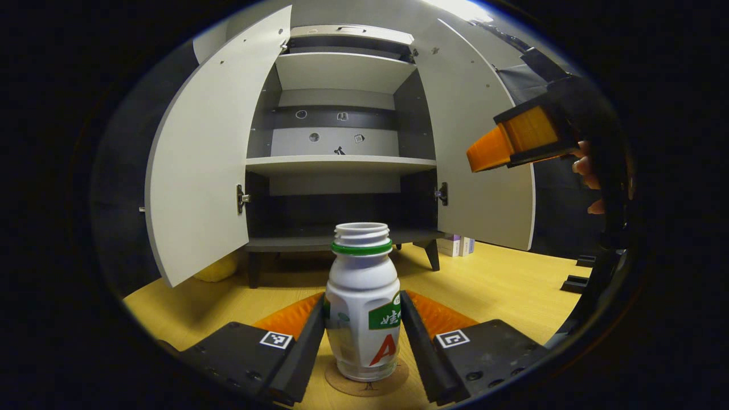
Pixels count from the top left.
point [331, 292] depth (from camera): 10.6 cm.
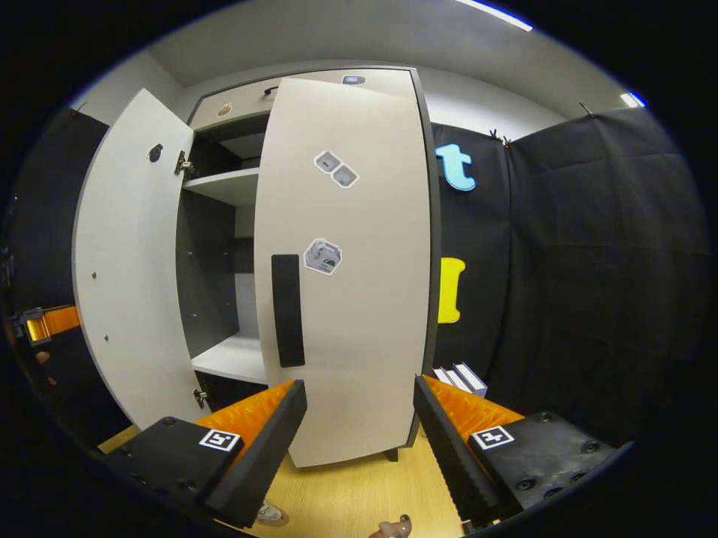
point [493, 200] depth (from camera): 94.0 cm.
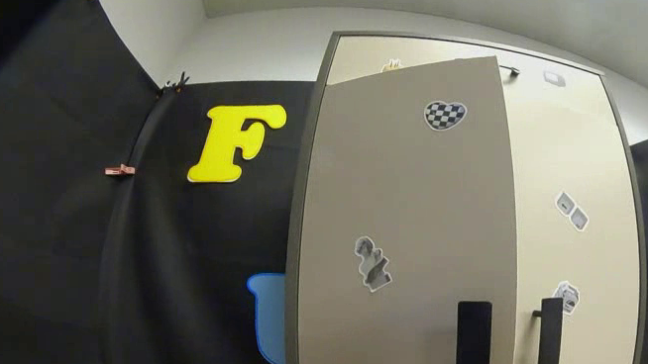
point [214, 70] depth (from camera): 118.6 cm.
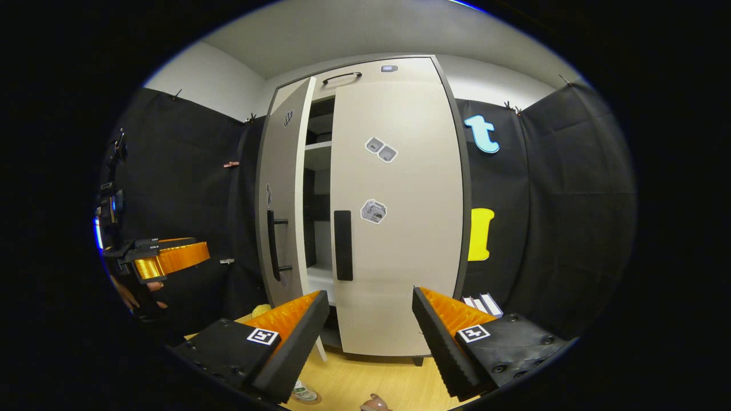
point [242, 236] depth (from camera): 72.2 cm.
